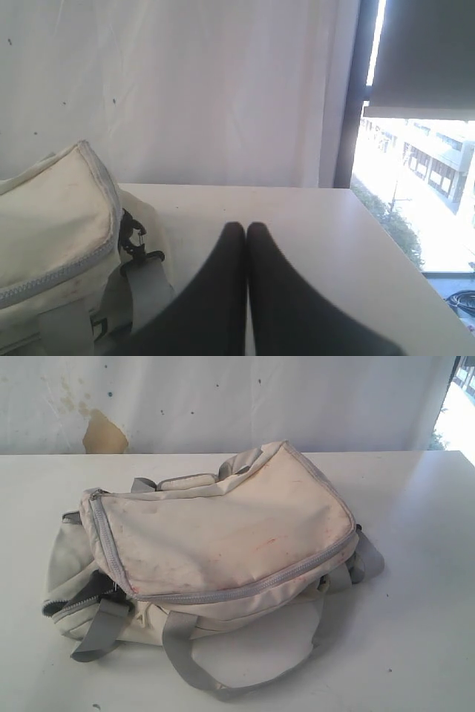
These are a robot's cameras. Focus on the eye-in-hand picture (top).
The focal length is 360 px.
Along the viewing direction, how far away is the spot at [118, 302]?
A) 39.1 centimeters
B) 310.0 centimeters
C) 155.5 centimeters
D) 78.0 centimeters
A
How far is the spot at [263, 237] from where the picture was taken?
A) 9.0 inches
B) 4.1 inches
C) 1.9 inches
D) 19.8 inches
B
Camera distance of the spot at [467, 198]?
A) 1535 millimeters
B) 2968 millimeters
A
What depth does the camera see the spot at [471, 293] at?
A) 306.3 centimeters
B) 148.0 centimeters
B
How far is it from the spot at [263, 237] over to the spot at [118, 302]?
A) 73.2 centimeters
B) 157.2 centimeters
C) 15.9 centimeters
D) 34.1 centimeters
D
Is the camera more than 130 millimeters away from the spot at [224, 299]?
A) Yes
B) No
B
